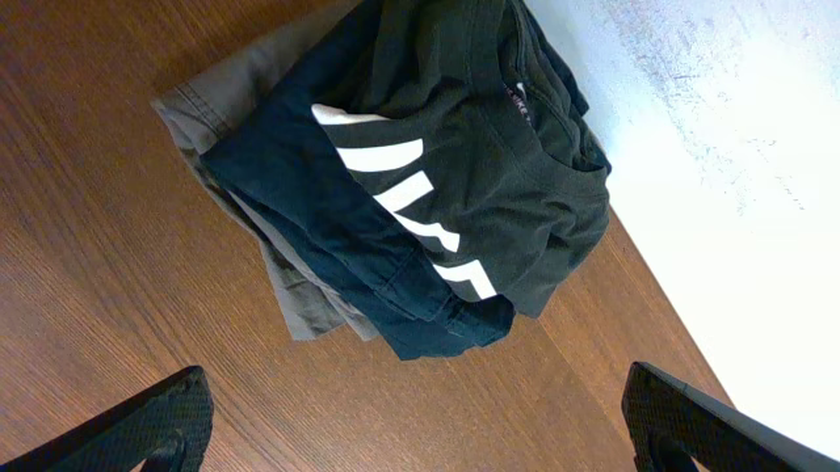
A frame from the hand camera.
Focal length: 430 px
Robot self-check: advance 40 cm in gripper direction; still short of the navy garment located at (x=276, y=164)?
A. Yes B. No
B

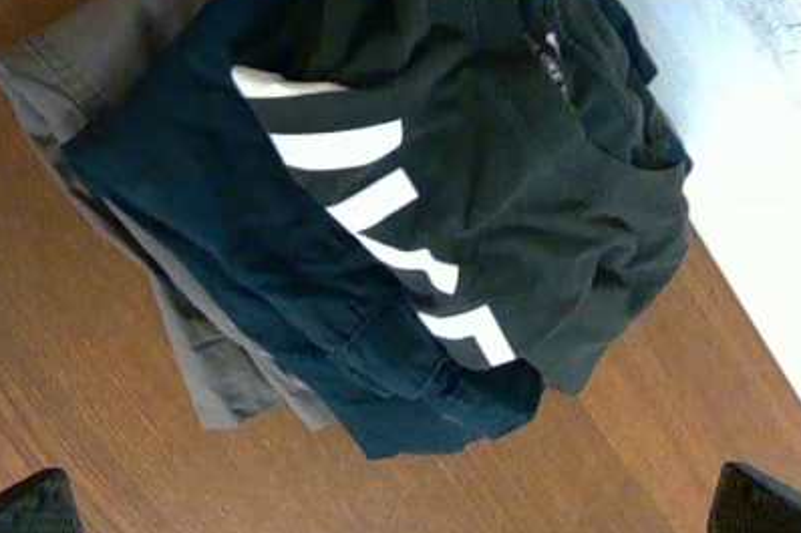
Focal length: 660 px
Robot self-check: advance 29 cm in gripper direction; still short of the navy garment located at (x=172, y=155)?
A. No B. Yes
A

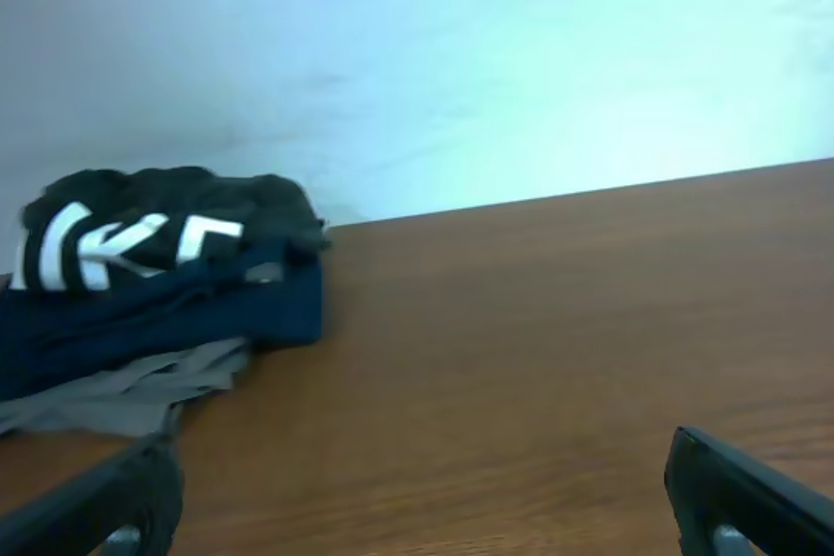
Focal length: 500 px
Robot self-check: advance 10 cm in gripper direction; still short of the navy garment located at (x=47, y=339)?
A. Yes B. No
A

